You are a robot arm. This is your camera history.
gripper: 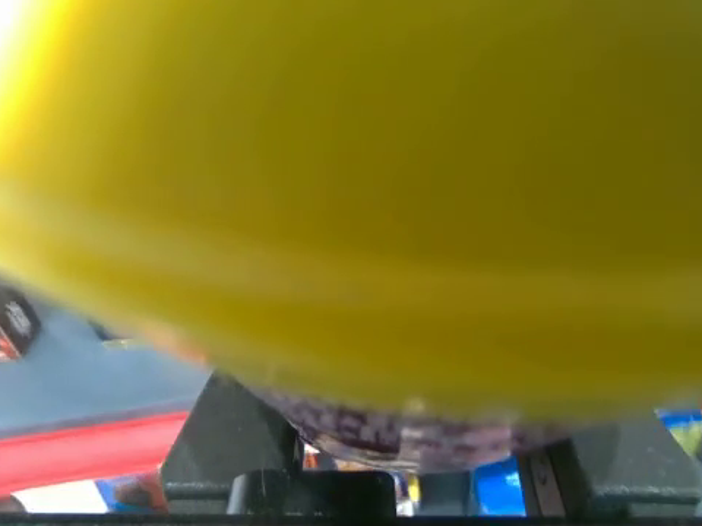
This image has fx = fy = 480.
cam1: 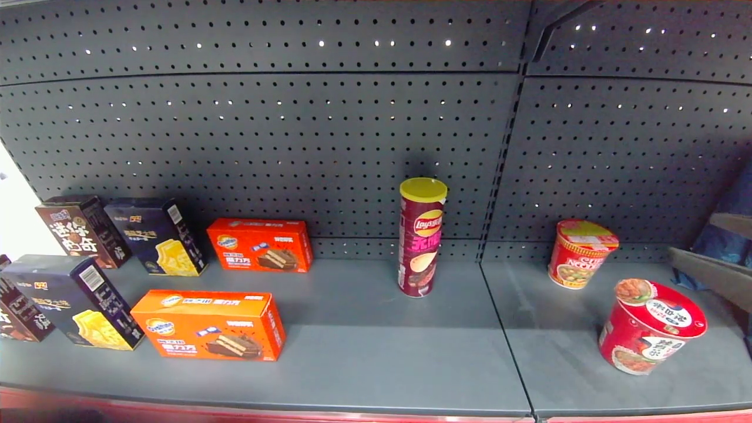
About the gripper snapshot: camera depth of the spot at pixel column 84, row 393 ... 13 inches
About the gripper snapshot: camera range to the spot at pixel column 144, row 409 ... 13 inches
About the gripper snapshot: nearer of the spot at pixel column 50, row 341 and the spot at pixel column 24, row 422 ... the spot at pixel column 24, row 422
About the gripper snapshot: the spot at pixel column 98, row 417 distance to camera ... 13 inches
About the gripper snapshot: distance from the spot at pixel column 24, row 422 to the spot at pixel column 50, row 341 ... 3 inches
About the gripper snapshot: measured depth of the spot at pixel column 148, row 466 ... 13 inches
